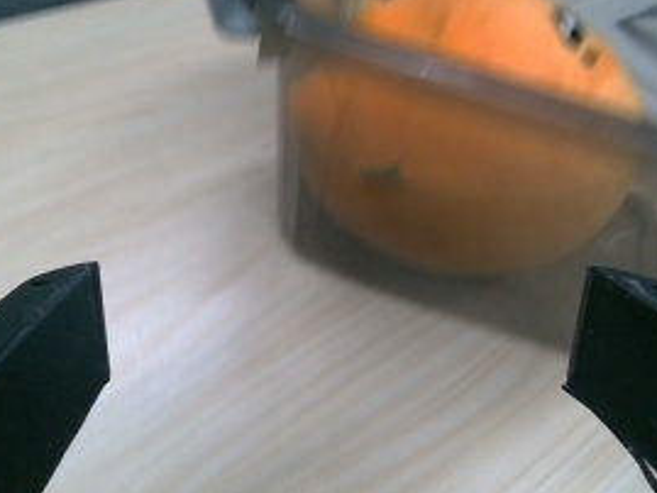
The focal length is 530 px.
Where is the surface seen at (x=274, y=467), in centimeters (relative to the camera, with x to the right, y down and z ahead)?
(-2.1, 8.4, 19.8)

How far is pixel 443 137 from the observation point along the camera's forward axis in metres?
0.17

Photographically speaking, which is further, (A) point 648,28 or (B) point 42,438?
(A) point 648,28

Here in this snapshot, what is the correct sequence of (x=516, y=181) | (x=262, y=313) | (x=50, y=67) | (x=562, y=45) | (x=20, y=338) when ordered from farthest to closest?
(x=50, y=67) > (x=262, y=313) > (x=562, y=45) > (x=516, y=181) > (x=20, y=338)

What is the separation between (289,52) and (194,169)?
0.14 m

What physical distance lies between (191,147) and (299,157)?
0.11 meters

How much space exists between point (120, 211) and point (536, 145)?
7.41 inches

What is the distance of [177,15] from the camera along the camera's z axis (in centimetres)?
35.7

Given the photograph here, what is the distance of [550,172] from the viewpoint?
6.66 inches

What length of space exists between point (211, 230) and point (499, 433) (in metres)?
0.16

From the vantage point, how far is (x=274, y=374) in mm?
219

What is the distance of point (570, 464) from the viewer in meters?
0.22

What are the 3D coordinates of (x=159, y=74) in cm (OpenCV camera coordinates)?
(-10.3, -10.5, 32.0)

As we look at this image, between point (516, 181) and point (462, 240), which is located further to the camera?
point (462, 240)

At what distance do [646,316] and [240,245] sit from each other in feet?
0.65

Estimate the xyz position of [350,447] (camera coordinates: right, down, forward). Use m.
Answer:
(0.008, 0.079, 0.207)

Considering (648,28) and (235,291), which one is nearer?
(235,291)

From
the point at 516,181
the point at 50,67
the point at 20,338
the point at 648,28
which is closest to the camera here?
the point at 20,338

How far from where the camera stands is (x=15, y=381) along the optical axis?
0.06 metres

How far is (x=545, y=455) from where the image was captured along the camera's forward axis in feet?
0.72

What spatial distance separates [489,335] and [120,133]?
21.8 centimetres

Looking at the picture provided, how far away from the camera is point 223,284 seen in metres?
0.24

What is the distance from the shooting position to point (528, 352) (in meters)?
0.25
